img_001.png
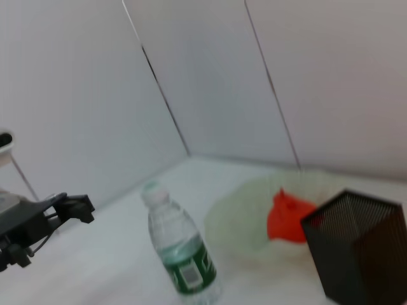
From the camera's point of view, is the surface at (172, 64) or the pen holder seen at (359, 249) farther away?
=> Of the pen holder seen at (359, 249) and the surface at (172, 64), the one sitting further away is the surface at (172, 64).
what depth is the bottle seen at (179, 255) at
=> The bottle seen at (179, 255) sits 0.477 metres from the camera.
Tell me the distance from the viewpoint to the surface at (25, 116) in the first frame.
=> The distance from the camera to the surface at (25, 116) in the first frame is 0.875 metres.
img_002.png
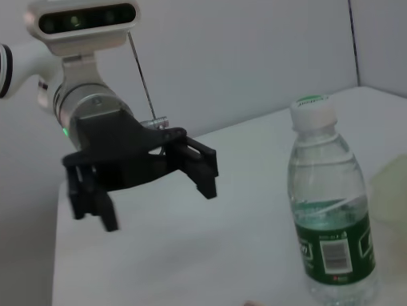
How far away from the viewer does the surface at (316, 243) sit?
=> Looking through the camera, the surface at (316, 243) is about 0.382 metres away.
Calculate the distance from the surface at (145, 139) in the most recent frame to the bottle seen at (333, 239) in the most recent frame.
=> The distance of the surface at (145, 139) in the most recent frame from the bottle seen at (333, 239) in the most recent frame is about 0.164 metres.
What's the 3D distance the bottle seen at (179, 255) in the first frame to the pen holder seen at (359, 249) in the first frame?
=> A string stretched from the bottle seen at (179, 255) in the first frame to the pen holder seen at (359, 249) in the first frame would measure 0.214 metres.
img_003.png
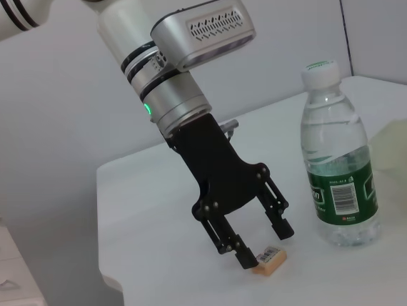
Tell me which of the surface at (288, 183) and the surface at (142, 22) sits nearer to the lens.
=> Out of the surface at (288, 183) and the surface at (142, 22), closest to the camera is the surface at (142, 22).
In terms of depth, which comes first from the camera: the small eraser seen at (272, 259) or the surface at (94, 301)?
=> The nearer to the camera, of the small eraser seen at (272, 259) and the surface at (94, 301), is the small eraser seen at (272, 259).
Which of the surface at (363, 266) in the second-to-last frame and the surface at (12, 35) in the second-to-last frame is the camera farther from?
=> Between the surface at (363, 266) in the second-to-last frame and the surface at (12, 35) in the second-to-last frame, the one lying at greater depth is the surface at (12, 35) in the second-to-last frame.
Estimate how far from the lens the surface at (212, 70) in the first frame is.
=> Judging by eye, the surface at (212, 70) in the first frame is 0.845 metres from the camera.
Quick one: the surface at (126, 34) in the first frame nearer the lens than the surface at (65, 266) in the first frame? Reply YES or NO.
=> NO
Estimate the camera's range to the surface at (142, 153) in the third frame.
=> The depth of the surface at (142, 153) in the third frame is 0.879 metres.
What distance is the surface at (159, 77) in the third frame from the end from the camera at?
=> From where the picture was taken, the surface at (159, 77) in the third frame from the end is about 1.019 metres away.
